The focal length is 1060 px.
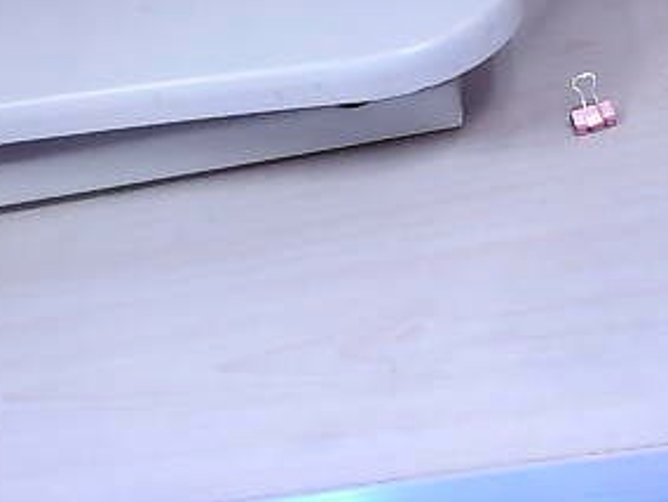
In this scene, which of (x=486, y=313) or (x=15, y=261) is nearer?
(x=486, y=313)

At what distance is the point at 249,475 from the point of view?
306 millimetres

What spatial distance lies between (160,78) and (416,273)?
115mm

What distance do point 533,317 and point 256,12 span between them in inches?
6.43

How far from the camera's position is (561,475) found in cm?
28.3

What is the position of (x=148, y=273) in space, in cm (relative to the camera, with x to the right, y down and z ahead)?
(-6.7, 0.8, 39.4)

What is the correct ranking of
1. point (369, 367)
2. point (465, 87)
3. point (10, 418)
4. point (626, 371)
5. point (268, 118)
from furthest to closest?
point (465, 87) → point (268, 118) → point (10, 418) → point (369, 367) → point (626, 371)

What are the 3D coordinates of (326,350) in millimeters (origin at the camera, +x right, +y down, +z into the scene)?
(-2, 31, 337)

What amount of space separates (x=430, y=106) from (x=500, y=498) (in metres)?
0.161

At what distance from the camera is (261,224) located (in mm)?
399

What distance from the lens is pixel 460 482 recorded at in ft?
0.942

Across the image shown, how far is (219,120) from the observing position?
40.1cm

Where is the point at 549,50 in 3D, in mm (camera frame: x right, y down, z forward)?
(91, -85, 446)

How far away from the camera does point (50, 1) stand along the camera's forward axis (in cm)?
46.5

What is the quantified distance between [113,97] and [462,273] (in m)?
0.140

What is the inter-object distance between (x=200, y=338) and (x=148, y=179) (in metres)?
0.098

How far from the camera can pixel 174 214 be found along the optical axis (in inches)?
16.46

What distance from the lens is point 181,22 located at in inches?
16.34

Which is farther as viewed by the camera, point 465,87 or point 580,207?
point 465,87

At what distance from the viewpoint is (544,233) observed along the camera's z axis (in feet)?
1.157

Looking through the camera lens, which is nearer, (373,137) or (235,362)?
(235,362)

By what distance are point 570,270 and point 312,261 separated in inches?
3.58

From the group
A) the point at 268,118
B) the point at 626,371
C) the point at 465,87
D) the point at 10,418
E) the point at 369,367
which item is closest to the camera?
the point at 626,371
